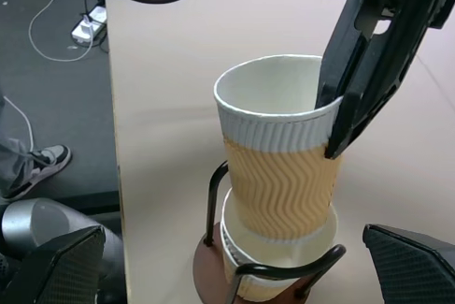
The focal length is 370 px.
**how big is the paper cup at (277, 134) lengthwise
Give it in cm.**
approximately 10.2 centimetres

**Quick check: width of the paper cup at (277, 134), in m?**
approximately 0.049 metres

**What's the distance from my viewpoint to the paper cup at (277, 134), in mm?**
approximately 158 millimetres

